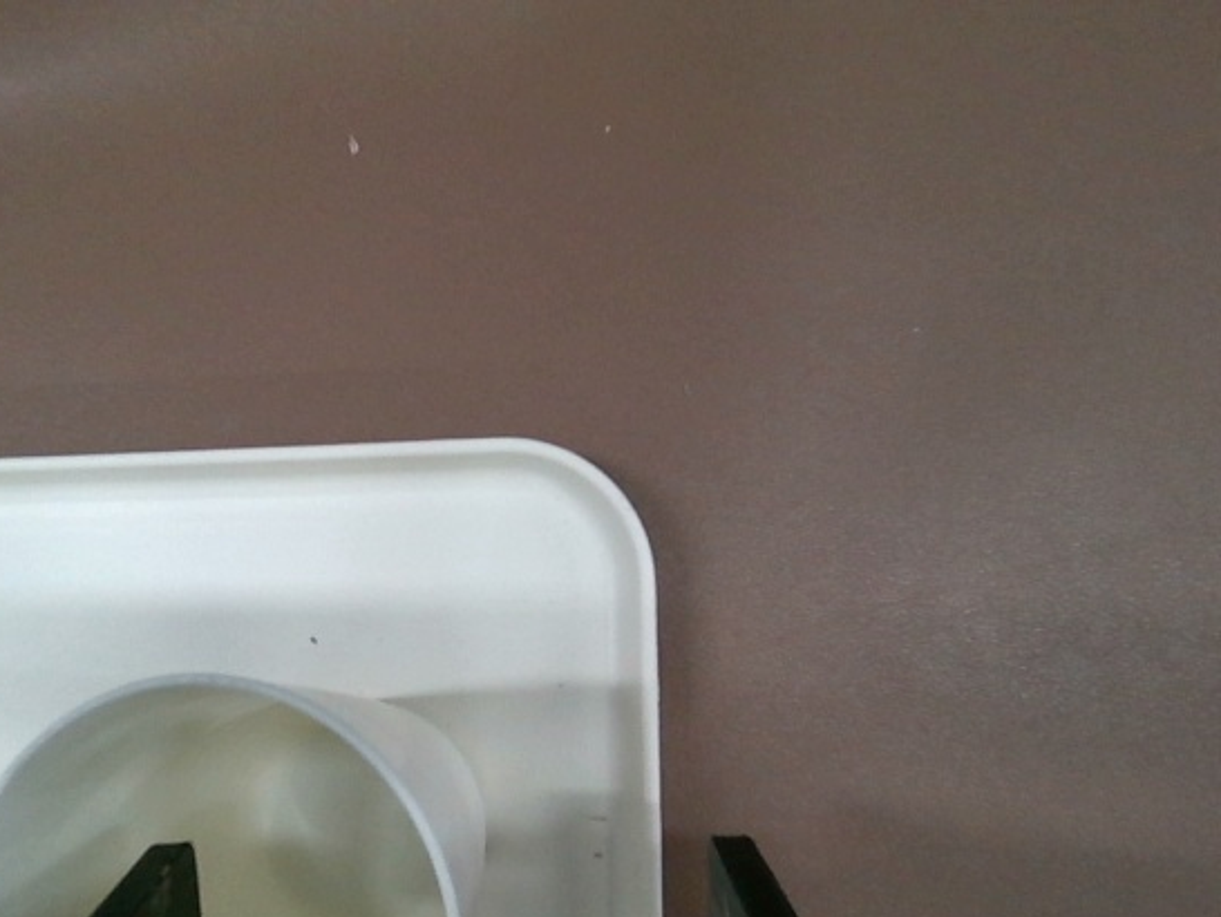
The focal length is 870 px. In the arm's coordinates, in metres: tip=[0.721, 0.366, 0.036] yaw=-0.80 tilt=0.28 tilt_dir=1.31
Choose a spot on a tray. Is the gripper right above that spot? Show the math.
Tray: pixel (468, 580)
Going straight down, the gripper lands at: (453, 855)
Offset right in the image ≈ -0.002 m
Offset up in the image ≈ 0.055 m
Image right, in the arm's axes = (cos(yaw), sin(yaw)) = (cos(-0.80), sin(-0.80)) = (0.697, -0.717)
Image up, in the arm's axes = (-sin(yaw), cos(yaw)) = (0.717, 0.697)
Move = offset right · image right + offset up · image up = -0.002 · (0.697, -0.717) + 0.055 · (0.717, 0.697) = (0.038, 0.040) m
Target = tip + move = (0.721, 0.366) + (0.038, 0.040) = (0.759, 0.406) m
Length of the move = √(0.038² + 0.040²) = 0.055 m
Lined up (within 0.02 m)? 0.055 ≥ 0.02, so no
